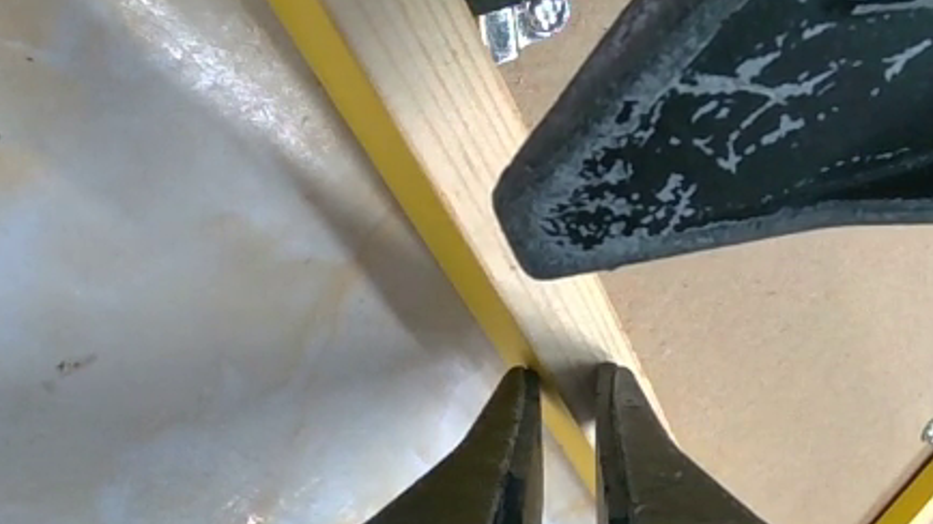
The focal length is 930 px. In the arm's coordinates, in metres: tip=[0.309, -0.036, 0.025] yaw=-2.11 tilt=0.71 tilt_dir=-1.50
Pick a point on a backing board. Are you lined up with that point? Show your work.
Backing board: pixel (783, 340)
Spot straight below the gripper: (570, 393)
Offset right in the picture ≈ 0.065 m
Offset up in the picture ≈ -0.018 m, ignoring height (the point only appears above the landing spot because of the viewpoint)
Picture right, in the arm's axes = (cos(yaw), sin(yaw)) = (cos(-2.11), sin(-2.11)) = (-0.513, -0.858)
Picture up, in the arm's axes = (-sin(yaw), cos(yaw)) = (0.858, -0.513)
Move = offset right × picture right + offset up × picture up = 0.065 × (-0.513, -0.858) + (-0.018) × (0.858, -0.513) = (-0.049, -0.047) m
New position = tip + move = (0.309, -0.036) + (-0.049, -0.047) = (0.260, -0.083) m
Distance to move = √((-0.049)² + (-0.047)²) = 0.068 m
Lined up (within 0.02 m)? 0.068 ≥ 0.02, so no
